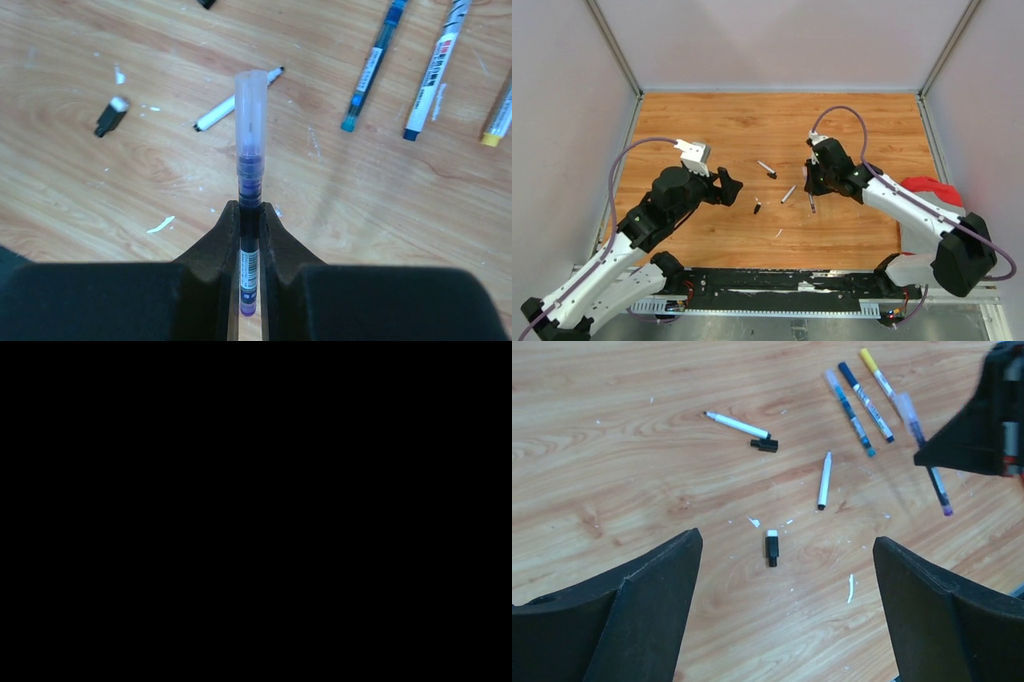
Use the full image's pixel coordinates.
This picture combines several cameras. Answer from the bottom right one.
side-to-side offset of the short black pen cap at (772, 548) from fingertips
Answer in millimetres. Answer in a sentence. I need to move sideways to line up with the short black pen cap at (772, 548), and the move is 18 mm to the left.
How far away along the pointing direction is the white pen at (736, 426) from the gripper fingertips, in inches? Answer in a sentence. Only counting the approach direction, the white pen at (736, 426) is forward of the fingertip plane by 9.7 in.
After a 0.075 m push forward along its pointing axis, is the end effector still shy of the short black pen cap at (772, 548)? Yep
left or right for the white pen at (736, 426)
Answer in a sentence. Relative to the gripper, the white pen at (736, 426) is on the left.
